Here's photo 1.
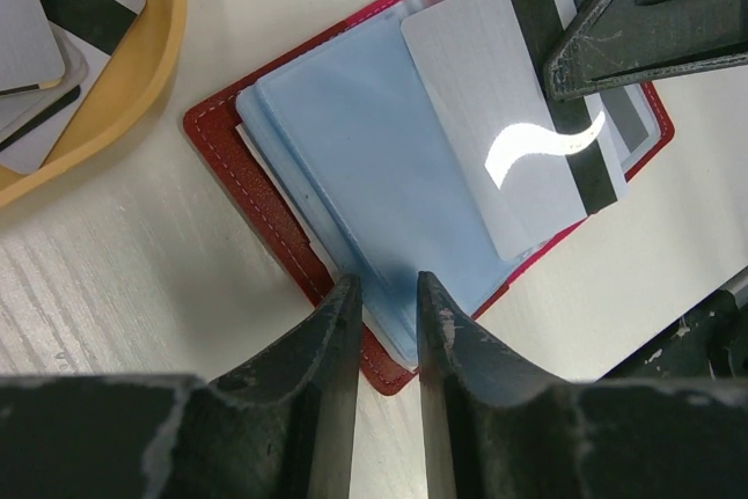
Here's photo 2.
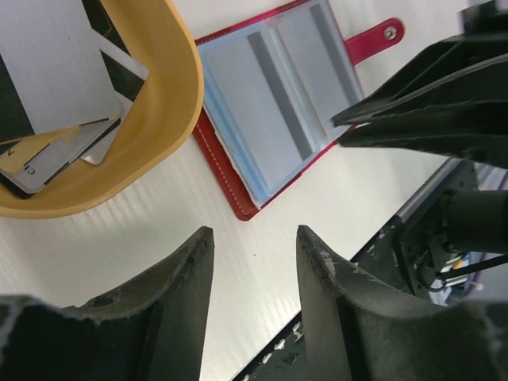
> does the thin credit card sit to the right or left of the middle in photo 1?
right
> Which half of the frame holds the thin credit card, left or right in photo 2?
left
